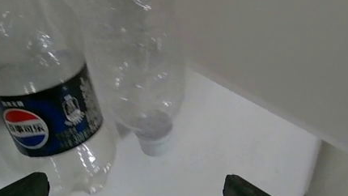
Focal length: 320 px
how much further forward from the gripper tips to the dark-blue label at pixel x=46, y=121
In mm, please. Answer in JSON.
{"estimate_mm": 35}

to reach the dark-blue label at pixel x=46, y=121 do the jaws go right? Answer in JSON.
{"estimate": false}

